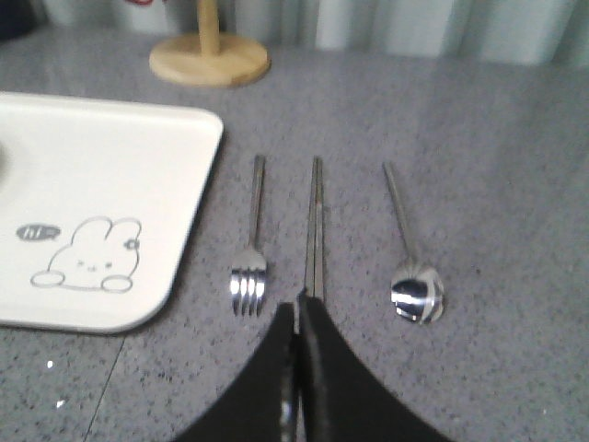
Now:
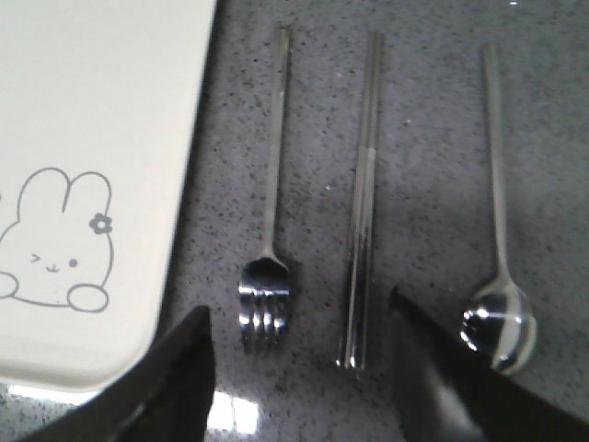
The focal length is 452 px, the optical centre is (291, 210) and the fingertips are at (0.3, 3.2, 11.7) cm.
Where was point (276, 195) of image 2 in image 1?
[256, 226]
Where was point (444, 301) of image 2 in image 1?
[378, 281]
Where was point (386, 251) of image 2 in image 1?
[333, 257]
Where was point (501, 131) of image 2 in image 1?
[400, 197]
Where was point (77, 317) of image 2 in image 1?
[107, 294]
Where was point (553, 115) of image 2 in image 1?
[432, 191]
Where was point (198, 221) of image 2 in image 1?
[201, 244]
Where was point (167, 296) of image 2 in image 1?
[176, 282]
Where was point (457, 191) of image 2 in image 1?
[378, 226]
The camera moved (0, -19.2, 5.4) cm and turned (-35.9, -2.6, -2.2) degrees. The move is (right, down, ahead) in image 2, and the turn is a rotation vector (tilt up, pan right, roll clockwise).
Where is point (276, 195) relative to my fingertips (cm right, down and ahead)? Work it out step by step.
Match in image 1: (256, 226)
Lens distortion: small
Corrected for the turn = (256, 226) rotated by (35.9, 2.6, 2.2) degrees = (278, -94)
Disparity in y = -94 - 195 = -289 px
Pixels from centre = -94 - 210 = -304 px
Depth = (focal length * move down - pixels from centre * move ahead) / disparity = (452 * (-19.2) - (-304) * 5.4) / (-289) = (-8678.4 - (-1641.6)) / (-289) = -7036.8 / (-289) = 24.3 cm
Right of the camera = (x - centre x) * depth / focal length = (276 - 291) * 24.3 / 452 = -0.8 cm
Down from the camera = (y - centre y) * depth / focal length = (195 - 210) * 24.3 / 452 = -0.8 cm
Offset = (right, down, depth) - fingertips = (-0.8, -0.8, 24.3) - (0.3, 3.2, 11.7) = (-1.1, -4.0, 12.6) cm
Between the fingers? no
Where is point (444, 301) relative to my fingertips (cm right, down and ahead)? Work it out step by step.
Match in image 1: (378, 281)
Lens distortion: small
Corrected for the turn = (378, 281) rotated by (35.9, 2.6, 2.2) degrees = (414, -16)
Disparity in y = -16 - 301 = -317 px
Pixels from centre = -16 - 210 = -226 px
Depth = (focal length * move down - pixels from centre * move ahead) / disparity = (452 * (-19.2) - (-226) * 5.4) / (-317) = (-8678.4 - (-1220.4)) / (-317) = -7458 / (-317) = 23.5 cm
Right of the camera = (x - centre x) * depth / focal length = (444 - 291) * 23.5 / 452 = 8.0 cm
Down from the camera = (y - centre y) * depth / focal length = (301 - 210) * 23.5 / 452 = 4.7 cm
Offset = (right, down, depth) - fingertips = (8.0, 4.7, 23.5) - (0.3, 3.2, 11.7) = (7.7, 1.5, 11.8) cm
Between the fingers? no
